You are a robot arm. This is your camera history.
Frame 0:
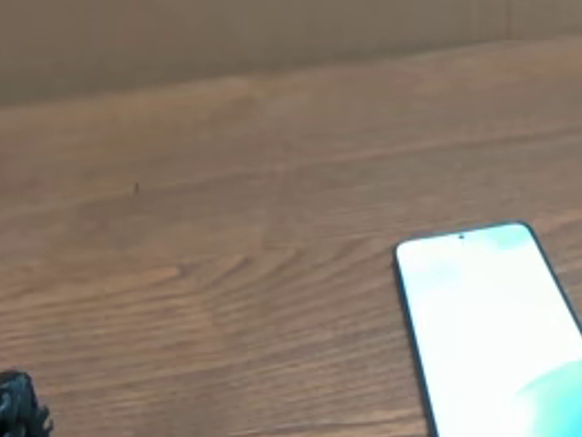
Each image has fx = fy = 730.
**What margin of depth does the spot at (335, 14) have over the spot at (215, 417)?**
28.3 cm.

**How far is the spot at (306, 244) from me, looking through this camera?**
41.3 cm.

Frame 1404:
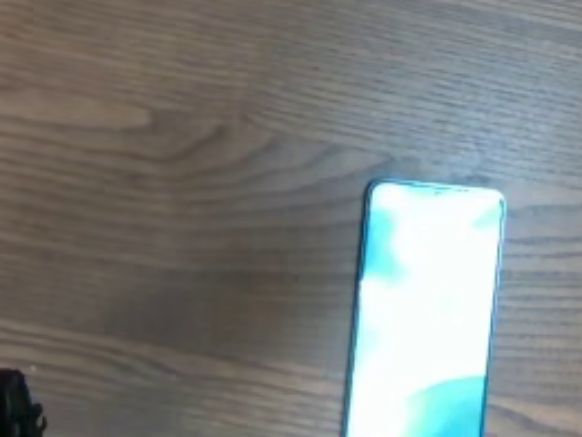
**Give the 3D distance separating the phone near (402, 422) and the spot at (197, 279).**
13.4 cm.

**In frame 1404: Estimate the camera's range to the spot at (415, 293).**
39.0 cm.

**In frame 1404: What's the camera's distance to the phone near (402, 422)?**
39.4 cm.

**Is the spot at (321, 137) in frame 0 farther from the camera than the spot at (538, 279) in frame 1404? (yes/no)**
Yes.

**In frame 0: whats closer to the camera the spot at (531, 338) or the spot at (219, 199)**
The spot at (531, 338).

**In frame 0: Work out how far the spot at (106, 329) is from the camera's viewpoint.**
38.5 cm.

